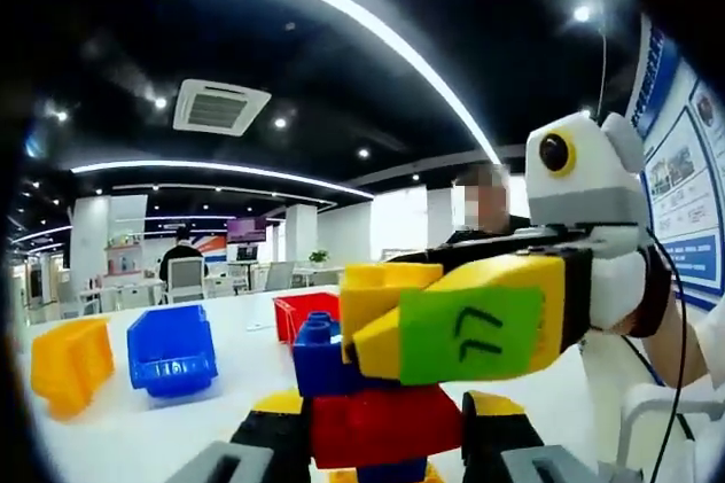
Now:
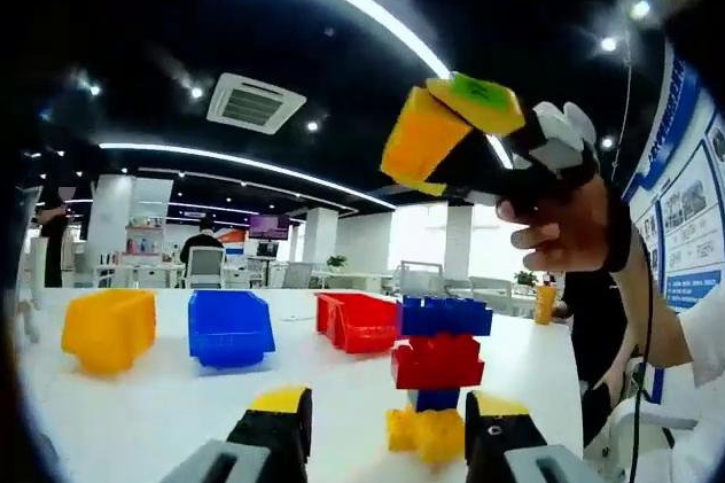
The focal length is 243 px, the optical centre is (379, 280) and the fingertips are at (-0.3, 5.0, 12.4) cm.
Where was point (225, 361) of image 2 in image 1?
[171, 391]
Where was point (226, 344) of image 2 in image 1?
[168, 373]
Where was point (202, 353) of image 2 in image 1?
[147, 385]
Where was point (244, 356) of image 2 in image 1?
[189, 383]
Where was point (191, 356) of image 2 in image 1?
[135, 388]
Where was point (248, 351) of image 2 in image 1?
[192, 378]
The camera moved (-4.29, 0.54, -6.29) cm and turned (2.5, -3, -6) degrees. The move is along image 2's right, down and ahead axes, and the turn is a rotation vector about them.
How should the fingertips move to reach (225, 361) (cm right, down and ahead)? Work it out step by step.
Match in image 1: (171, 391)
Lens distortion: too large to triangulate
Estimated depth ≈ 24.7 cm
Right of the camera ≈ -19.4 cm
Down from the camera ≈ 10.2 cm
Offset = (right, down, depth) - fingertips = (-19.4, 10.2, 24.7) - (-0.3, 5.0, 12.4) = (-19.1, 5.2, 12.3) cm
Would closing now pinch that exact spot? no
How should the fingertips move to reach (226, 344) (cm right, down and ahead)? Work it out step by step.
Match in image 1: (168, 373)
Lens distortion: too large to triangulate
Estimated depth ≈ 24.1 cm
Right of the camera ≈ -18.4 cm
Down from the camera ≈ 7.6 cm
Offset = (right, down, depth) - fingertips = (-18.4, 7.6, 24.1) - (-0.3, 5.0, 12.4) = (-18.1, 2.6, 11.7) cm
Would closing now pinch that exact spot? no
